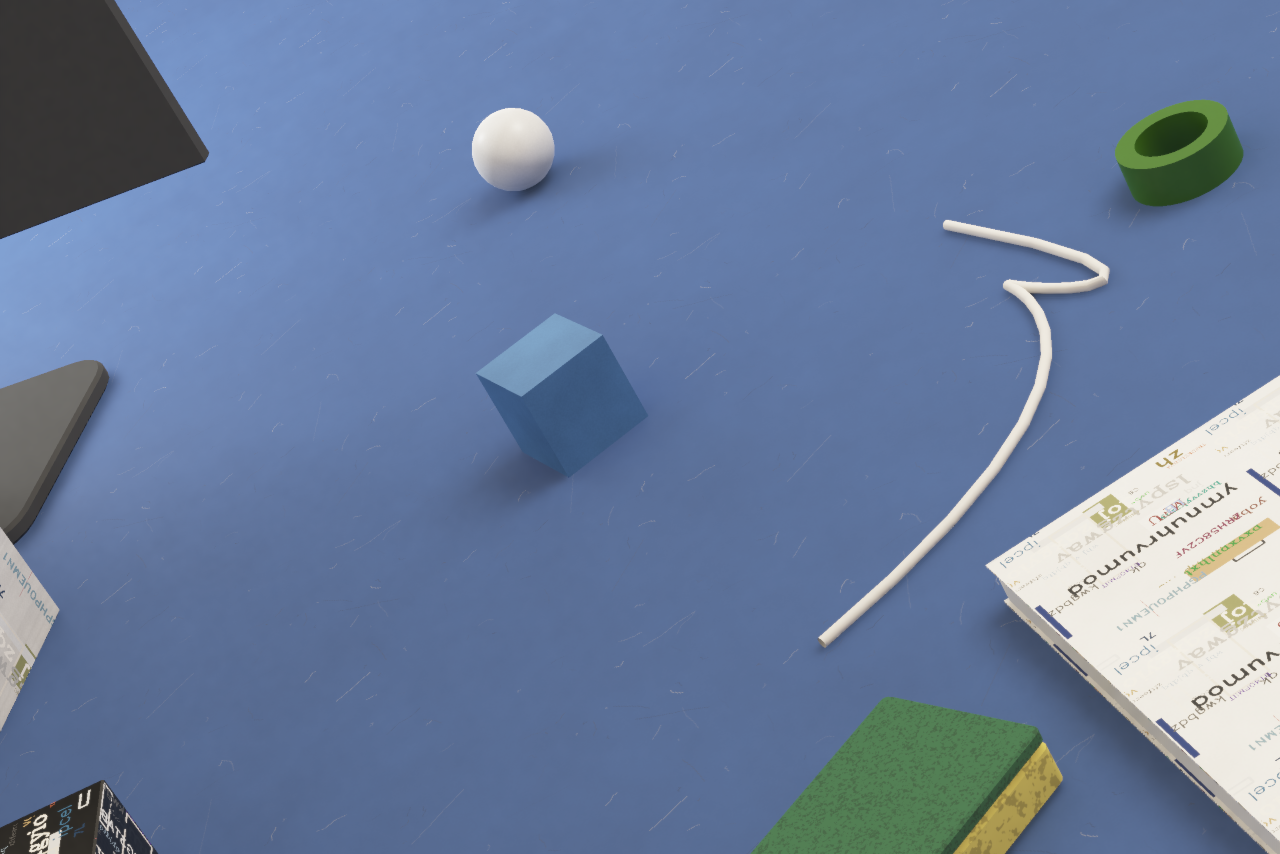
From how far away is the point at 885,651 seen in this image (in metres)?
1.040

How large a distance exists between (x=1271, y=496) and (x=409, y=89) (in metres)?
0.840

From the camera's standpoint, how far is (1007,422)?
3.690ft

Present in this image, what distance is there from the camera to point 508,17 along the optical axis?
1732 mm

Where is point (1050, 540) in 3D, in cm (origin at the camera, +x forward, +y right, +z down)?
(101.6, 14.3, 4.0)

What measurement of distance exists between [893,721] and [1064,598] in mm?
75

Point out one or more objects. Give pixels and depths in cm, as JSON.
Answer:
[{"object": "ball", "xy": [513, 149], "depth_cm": 148.7}]

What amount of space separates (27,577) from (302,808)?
0.278m

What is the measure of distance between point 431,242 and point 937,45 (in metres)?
0.284

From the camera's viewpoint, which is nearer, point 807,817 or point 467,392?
point 807,817

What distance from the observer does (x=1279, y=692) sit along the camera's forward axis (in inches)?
35.29

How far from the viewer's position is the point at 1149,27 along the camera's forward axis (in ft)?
4.392

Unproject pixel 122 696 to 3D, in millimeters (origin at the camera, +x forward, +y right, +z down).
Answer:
(1273, -226, 118)

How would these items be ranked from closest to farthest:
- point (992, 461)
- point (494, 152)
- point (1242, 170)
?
1. point (992, 461)
2. point (1242, 170)
3. point (494, 152)

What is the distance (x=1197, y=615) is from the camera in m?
0.945

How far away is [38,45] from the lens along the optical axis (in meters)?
1.365

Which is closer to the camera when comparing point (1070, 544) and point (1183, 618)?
point (1183, 618)

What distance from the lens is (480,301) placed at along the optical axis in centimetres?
143.1
